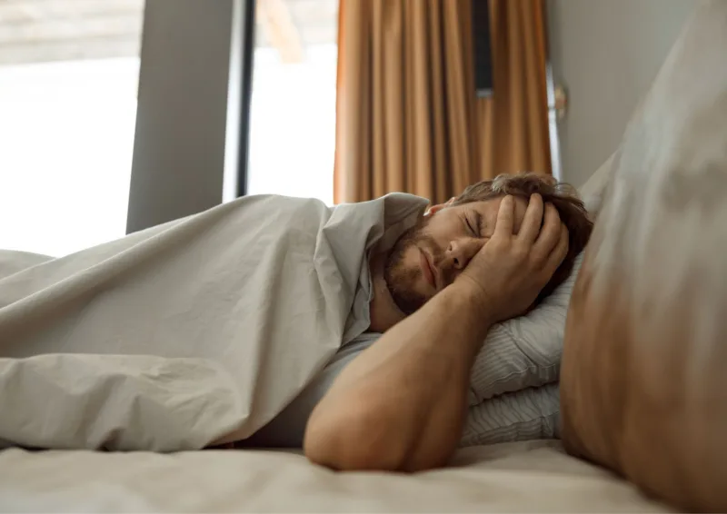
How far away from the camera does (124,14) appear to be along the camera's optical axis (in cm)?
217

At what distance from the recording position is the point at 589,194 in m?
0.97

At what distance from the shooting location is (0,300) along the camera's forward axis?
800mm

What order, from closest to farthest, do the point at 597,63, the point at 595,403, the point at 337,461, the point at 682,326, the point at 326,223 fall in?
1. the point at 682,326
2. the point at 595,403
3. the point at 337,461
4. the point at 326,223
5. the point at 597,63

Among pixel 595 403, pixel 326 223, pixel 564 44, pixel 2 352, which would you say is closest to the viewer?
pixel 595 403

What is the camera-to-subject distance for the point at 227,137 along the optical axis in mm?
1807

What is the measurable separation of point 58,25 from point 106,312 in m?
2.01

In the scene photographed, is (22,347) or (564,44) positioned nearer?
(22,347)

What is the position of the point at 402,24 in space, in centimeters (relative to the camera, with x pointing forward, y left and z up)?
(193, -14, 87)

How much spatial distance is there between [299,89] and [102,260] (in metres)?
1.42

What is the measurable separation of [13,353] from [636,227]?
79cm

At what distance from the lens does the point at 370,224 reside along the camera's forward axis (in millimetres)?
913

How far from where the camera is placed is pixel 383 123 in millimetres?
1868

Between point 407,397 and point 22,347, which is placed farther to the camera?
point 22,347

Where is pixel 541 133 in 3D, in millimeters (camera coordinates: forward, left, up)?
(1819, -624, 436)

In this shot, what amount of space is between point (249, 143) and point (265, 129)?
122 millimetres

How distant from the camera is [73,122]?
81.9 inches

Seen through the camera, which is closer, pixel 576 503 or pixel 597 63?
pixel 576 503

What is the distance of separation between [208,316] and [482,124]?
139 cm

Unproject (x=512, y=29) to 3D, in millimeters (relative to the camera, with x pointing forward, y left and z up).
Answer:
(1923, -552, 845)

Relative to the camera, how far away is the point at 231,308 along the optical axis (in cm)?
81

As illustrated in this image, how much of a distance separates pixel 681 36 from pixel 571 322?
0.27m

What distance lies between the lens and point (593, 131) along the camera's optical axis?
144 centimetres
